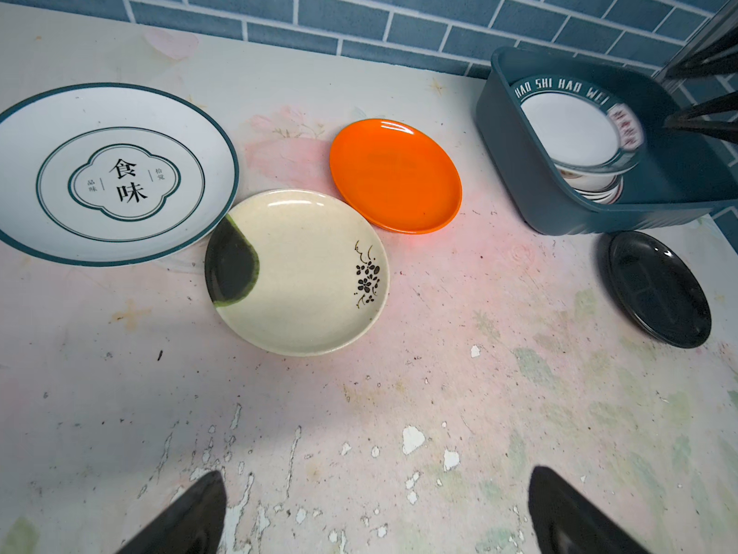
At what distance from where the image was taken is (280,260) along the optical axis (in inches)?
11.13

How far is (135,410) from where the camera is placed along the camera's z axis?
0.681 ft

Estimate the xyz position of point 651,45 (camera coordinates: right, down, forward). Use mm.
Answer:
(505, -383, 575)

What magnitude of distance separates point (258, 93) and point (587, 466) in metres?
0.493

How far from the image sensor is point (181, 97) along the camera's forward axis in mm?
345

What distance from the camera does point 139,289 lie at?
24.4 cm

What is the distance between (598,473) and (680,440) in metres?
0.122

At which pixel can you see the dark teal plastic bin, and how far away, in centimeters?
[510,158], 38.4 centimeters

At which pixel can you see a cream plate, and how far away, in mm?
(297, 271), 282 mm

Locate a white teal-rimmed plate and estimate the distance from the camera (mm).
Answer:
(101,172), 281 mm

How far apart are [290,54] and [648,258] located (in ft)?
1.726

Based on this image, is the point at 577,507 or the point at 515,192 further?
the point at 515,192

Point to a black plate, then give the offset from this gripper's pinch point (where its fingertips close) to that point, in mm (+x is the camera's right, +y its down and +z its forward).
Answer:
[659,287], offset (371, -45, 298)

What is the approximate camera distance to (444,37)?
0.485 meters

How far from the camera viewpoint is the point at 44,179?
266 mm

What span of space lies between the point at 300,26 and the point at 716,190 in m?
0.614

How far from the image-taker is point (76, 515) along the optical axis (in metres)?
0.177

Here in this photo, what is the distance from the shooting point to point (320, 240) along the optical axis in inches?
11.92

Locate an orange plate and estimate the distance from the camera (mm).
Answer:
[395, 174], 363 mm

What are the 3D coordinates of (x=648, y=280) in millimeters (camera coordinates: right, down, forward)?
(359, 6, 389)

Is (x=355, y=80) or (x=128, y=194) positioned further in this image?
(x=355, y=80)

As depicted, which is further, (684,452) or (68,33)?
(68,33)
